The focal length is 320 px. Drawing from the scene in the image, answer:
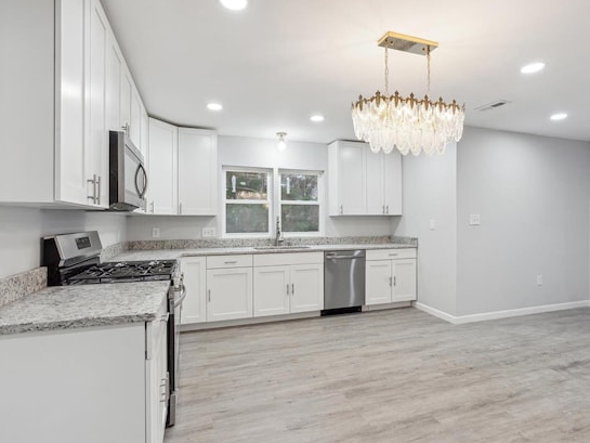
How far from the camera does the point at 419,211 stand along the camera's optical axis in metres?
4.34

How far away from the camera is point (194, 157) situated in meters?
3.85

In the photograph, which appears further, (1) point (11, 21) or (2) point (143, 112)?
(2) point (143, 112)

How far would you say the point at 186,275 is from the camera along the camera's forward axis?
138 inches

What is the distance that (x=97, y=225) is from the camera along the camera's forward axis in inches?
108

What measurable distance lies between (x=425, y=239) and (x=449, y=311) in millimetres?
932

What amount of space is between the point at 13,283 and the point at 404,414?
2224mm

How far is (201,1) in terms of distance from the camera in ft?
5.40

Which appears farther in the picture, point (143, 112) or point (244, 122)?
point (244, 122)

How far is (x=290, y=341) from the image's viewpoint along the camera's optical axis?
3.27 m

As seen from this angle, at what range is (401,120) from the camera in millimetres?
2065

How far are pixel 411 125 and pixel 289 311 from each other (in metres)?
2.62

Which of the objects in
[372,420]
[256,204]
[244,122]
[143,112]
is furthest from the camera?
[256,204]

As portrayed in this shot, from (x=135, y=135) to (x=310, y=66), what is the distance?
1.55 metres

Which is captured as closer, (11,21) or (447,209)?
(11,21)

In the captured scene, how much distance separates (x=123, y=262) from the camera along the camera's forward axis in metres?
2.51

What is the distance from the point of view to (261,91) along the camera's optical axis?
2.79 meters

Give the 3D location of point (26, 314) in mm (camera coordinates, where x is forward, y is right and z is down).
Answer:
(1236, -1017, 352)

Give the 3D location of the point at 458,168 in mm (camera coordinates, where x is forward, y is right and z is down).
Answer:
(3714, 1913, -621)

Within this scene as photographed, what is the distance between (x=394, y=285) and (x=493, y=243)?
51.4 inches

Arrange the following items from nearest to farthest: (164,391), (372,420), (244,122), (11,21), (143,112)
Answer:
(11,21), (164,391), (372,420), (143,112), (244,122)

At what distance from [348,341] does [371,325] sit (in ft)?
1.99

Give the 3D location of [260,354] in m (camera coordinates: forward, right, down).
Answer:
(2.95, -0.31, 1.22)
